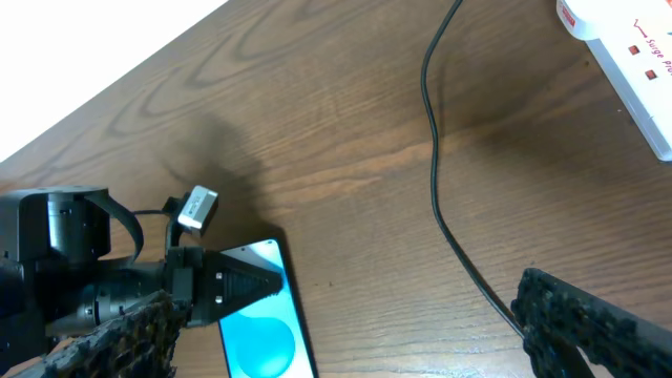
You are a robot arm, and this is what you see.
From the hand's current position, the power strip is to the right.
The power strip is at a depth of 9.7 in.
